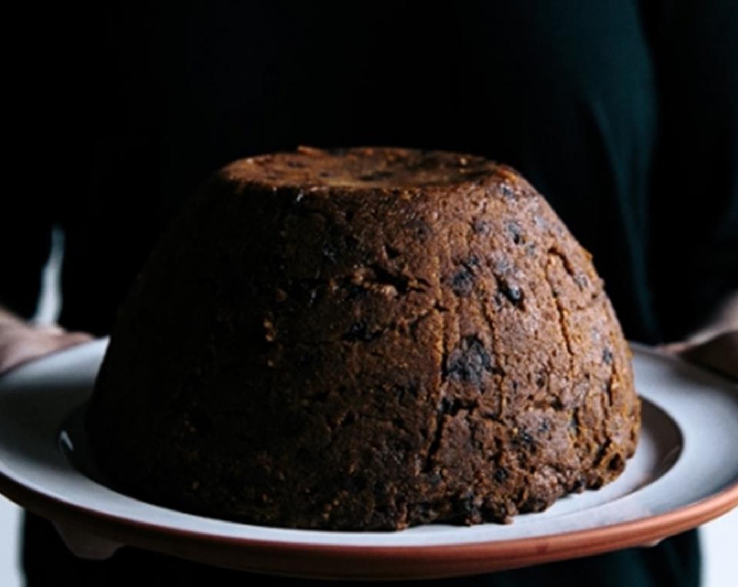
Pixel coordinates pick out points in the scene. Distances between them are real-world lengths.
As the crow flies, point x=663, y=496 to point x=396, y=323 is 10 cm.
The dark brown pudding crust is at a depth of 66 cm.
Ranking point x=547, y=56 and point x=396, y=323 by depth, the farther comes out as point x=547, y=56.
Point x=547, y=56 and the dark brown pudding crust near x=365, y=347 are 23 cm apart.
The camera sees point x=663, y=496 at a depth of 65 cm.
